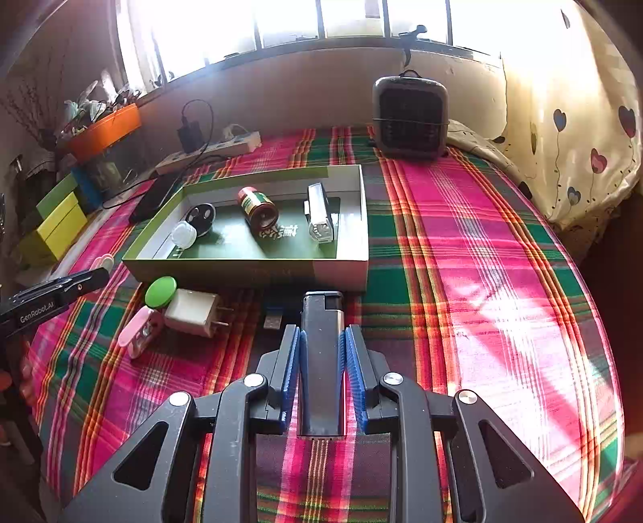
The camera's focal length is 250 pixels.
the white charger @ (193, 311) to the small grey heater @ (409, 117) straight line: 14.4 inches.
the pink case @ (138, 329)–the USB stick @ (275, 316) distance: 4.7 inches.
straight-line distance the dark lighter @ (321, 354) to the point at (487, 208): 10.6 inches.
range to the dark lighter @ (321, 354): 4.4 inches.
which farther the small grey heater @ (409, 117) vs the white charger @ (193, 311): The small grey heater.
